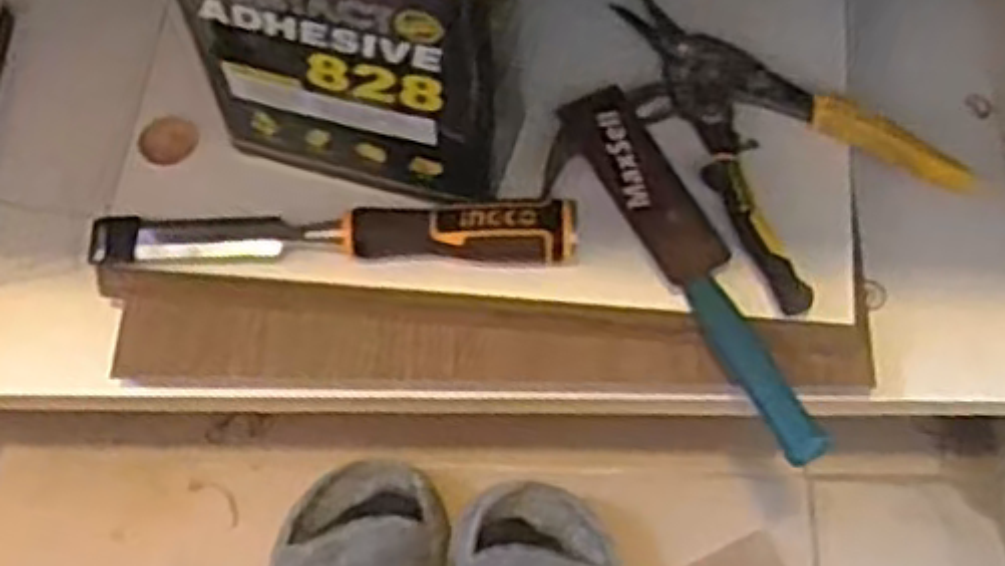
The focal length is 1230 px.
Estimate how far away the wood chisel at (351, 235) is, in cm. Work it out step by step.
Endpoints: (90, 235), (575, 232)
True size ~ 27.5 cm
Size in the image = sqrt((575 - 90)**2 + (235 - 232)**2) = 485 px
Distance from the camera = focal length * true size / size in the image = 1230 * 27.5 / 485 = 69.7 cm
